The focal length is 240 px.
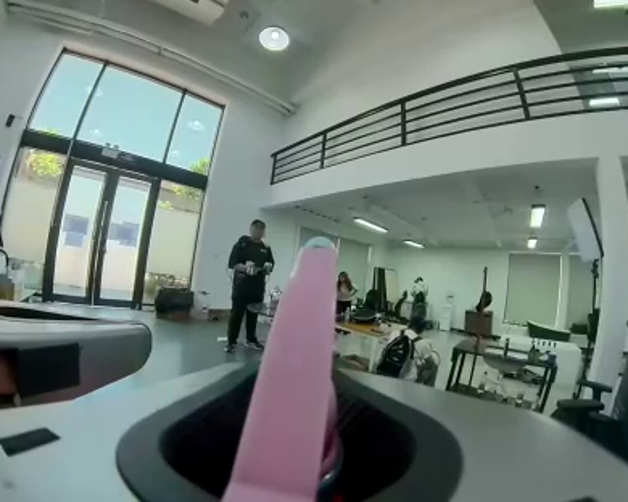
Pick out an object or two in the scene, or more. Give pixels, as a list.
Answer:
- pink bottle (285, 396)

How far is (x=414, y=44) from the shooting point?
2.479 m

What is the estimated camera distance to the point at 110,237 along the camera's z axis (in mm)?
2849

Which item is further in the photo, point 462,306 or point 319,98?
point 462,306

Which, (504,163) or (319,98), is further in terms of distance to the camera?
(319,98)

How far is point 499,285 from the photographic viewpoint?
16.253ft

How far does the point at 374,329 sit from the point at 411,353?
69.8 centimetres

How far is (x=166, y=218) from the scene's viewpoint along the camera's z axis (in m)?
3.382

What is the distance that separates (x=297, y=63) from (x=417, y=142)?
11.191ft

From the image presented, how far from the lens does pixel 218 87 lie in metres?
3.596

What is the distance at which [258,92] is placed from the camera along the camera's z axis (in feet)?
12.531

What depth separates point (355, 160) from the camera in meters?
2.817

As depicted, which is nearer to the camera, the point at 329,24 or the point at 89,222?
the point at 89,222

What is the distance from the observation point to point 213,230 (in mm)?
3722

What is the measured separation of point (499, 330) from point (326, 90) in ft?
20.603

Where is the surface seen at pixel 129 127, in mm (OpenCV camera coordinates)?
(-2792, -1895, 2895)

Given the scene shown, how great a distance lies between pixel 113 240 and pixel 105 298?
2.823ft

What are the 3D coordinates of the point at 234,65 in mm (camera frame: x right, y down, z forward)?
(-1362, -3276, 3510)
